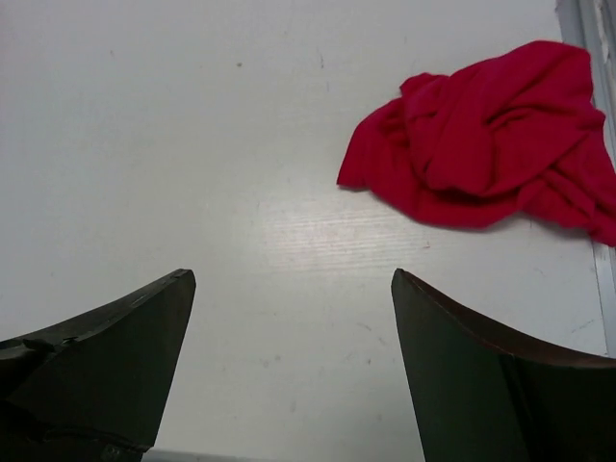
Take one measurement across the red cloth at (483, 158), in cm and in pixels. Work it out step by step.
Physical size ~ 16.9 cm
Edges: (475, 226), (495, 58)
Apparent size = sqrt((495 - 475)**2 + (226 - 58)**2) = 169 px
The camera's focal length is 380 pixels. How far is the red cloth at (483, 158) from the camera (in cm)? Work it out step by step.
Depth = focal length * physical size / apparent size = 380 * 16.9 / 169 = 38.0 cm
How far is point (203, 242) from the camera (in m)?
0.465
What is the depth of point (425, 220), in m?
0.408
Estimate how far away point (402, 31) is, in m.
0.466
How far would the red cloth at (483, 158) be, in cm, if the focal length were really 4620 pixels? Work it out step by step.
Depth = focal length * physical size / apparent size = 4620 * 16.9 / 169 = 462.0 cm
